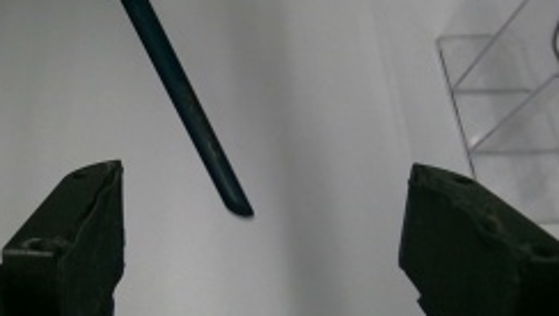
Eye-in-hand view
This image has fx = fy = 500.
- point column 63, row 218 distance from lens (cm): 7.4
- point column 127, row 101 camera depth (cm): 28.2
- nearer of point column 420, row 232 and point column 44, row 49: point column 420, row 232
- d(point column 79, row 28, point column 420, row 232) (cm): 27.0
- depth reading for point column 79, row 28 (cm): 29.8
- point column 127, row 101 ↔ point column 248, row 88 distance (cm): 7.2
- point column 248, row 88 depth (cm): 29.8
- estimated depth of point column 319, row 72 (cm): 30.9
